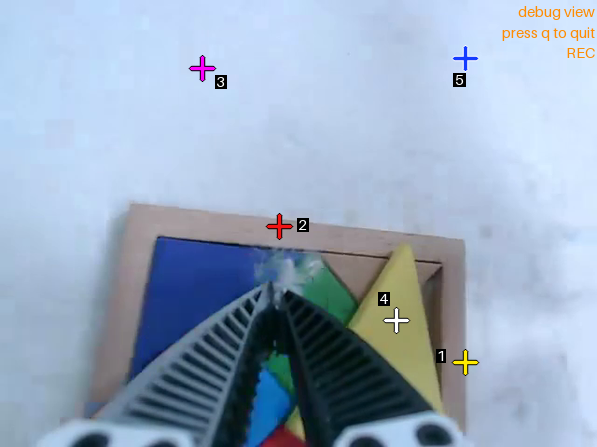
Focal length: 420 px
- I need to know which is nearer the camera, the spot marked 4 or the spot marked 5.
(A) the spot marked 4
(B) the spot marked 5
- (A) the spot marked 4
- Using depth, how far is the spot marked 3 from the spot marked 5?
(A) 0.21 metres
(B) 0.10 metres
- (B) 0.10 metres
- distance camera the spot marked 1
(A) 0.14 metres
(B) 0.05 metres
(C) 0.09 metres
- (A) 0.14 metres
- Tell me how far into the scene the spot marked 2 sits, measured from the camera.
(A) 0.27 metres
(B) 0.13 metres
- (B) 0.13 metres
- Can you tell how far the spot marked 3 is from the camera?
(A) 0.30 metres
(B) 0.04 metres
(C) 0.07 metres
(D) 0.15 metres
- (D) 0.15 metres
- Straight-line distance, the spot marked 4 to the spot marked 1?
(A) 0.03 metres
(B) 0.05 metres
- (A) 0.03 metres
